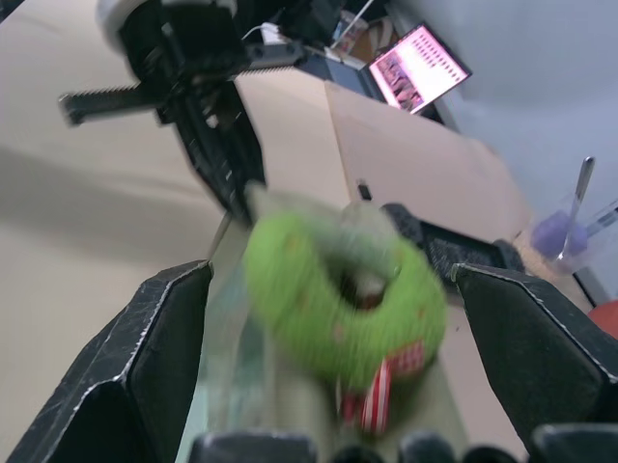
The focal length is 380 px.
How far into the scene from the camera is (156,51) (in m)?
0.170

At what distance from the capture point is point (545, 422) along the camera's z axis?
70 millimetres

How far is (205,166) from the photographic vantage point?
18.6cm

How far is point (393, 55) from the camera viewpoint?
39.24 inches

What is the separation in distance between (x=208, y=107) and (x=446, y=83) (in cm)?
85.6

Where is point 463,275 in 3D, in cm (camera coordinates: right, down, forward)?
(4.1, 1.1, 10.0)

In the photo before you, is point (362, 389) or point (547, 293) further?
point (362, 389)

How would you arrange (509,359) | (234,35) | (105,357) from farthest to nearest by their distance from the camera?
(234,35), (509,359), (105,357)

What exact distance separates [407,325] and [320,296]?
1.01 inches

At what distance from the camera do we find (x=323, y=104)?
22.87 inches

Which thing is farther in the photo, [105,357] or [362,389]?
[362,389]

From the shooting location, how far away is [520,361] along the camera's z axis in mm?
76

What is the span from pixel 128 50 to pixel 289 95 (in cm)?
39.1

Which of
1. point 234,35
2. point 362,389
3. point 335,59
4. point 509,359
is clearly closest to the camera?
point 509,359

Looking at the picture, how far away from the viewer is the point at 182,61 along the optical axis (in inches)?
6.46

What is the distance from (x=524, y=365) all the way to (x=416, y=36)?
1063mm

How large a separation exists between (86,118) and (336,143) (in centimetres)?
38.6

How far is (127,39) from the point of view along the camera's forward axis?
0.578 ft

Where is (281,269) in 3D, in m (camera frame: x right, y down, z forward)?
(-0.007, 0.010, 0.104)

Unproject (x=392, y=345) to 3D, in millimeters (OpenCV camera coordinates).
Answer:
(24, 31, 104)

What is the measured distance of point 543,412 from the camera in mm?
70

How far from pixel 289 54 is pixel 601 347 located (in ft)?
0.614

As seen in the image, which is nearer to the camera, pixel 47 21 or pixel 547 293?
pixel 547 293
